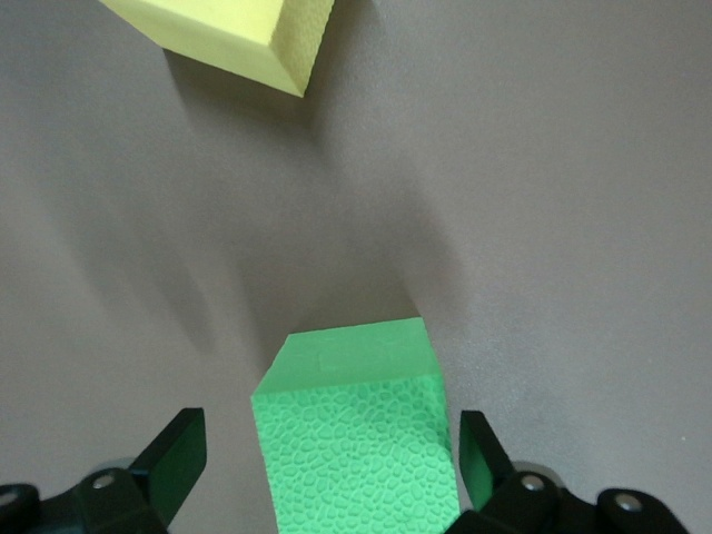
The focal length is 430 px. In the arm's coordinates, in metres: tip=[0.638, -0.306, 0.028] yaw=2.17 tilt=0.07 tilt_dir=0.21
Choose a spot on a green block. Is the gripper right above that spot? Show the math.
Green block: at (353, 433)
Where the gripper would land: (332, 434)
Gap right in the picture: about 0.010 m
Gap up in the picture: about 0.018 m
Picture right, in the arm's axes = (cos(yaw), sin(yaw)) = (cos(2.17), sin(2.17)) = (-0.564, 0.826)
Picture up, in the arm's axes = (-sin(yaw), cos(yaw)) = (-0.826, -0.564)
Move = gap right * picture right + gap up * picture up = 0.010 * (-0.564, 0.826) + 0.018 * (-0.826, -0.564) = (-0.021, -0.002) m
Target = tip + move = (0.638, -0.306) + (-0.021, -0.002) = (0.617, -0.308) m
Distance to move = sqrt((-0.021)^2 + (-0.002)^2) = 0.021 m
Lined up (within 0.02 m)? 0.021 >= 0.02, so no
